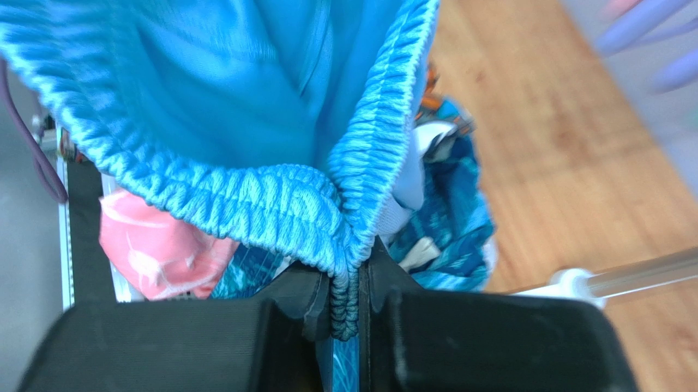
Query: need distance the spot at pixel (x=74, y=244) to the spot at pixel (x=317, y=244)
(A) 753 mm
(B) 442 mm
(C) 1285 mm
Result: B
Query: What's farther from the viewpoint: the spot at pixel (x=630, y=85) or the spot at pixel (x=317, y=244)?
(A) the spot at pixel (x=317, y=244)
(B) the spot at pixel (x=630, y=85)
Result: B
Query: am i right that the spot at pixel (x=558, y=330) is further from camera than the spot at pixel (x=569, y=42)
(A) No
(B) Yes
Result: A
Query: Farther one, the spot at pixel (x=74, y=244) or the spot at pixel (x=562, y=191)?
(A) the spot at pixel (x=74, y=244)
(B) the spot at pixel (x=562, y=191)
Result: B
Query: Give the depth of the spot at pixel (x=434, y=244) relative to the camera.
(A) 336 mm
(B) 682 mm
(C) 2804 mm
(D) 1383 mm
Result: A
